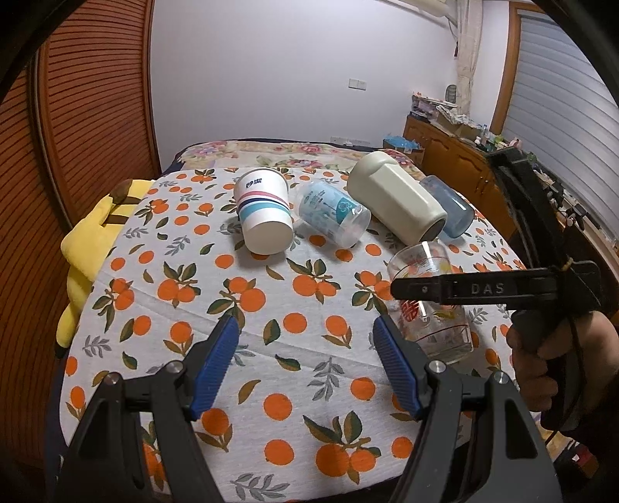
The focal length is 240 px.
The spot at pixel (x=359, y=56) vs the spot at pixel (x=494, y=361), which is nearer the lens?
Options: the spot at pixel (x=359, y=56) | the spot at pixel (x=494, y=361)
the spot at pixel (x=494, y=361)
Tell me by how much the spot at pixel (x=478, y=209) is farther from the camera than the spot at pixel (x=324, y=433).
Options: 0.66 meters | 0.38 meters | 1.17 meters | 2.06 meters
1.17 meters
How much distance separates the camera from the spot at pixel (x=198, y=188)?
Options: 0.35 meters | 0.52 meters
0.35 meters
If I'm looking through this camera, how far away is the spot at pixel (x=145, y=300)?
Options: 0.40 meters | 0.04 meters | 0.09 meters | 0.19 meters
0.19 meters
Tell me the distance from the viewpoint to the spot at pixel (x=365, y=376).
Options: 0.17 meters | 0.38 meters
0.17 meters
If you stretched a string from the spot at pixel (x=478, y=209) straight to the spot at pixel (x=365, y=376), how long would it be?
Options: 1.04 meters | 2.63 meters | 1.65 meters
1.65 meters
